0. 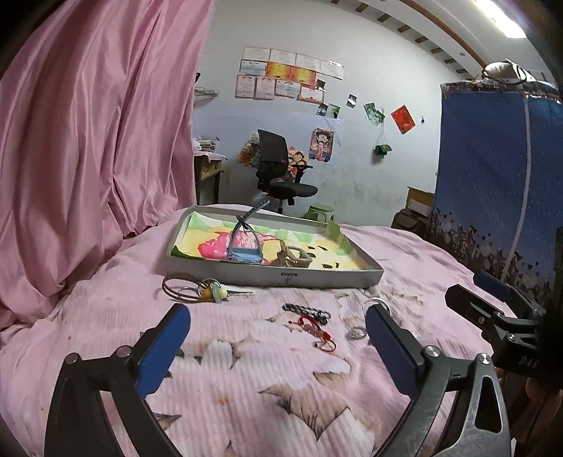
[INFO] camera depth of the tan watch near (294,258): 314 mm
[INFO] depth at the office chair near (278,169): 1889 mm
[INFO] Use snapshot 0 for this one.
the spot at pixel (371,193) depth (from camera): 2432 mm
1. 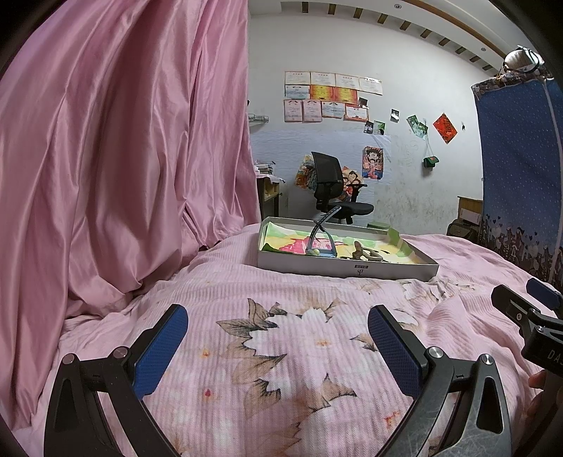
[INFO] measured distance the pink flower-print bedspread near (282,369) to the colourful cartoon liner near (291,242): 350 mm
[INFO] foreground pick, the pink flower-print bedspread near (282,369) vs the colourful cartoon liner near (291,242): the pink flower-print bedspread
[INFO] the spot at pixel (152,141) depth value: 374 mm
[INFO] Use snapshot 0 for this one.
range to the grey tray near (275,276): 287 mm
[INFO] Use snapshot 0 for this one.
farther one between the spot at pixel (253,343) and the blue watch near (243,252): the blue watch near (243,252)
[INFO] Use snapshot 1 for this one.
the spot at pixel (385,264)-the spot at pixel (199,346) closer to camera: the spot at pixel (199,346)
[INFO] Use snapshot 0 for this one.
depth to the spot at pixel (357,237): 639 mm
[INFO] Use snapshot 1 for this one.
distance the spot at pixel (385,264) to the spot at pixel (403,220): 2337 mm
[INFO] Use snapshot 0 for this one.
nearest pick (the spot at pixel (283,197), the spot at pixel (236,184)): the spot at pixel (283,197)
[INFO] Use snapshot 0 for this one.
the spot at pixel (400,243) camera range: 610 mm
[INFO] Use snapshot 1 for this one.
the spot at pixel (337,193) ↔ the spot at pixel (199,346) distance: 2152 mm
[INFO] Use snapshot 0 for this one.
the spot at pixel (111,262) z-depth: 276 mm
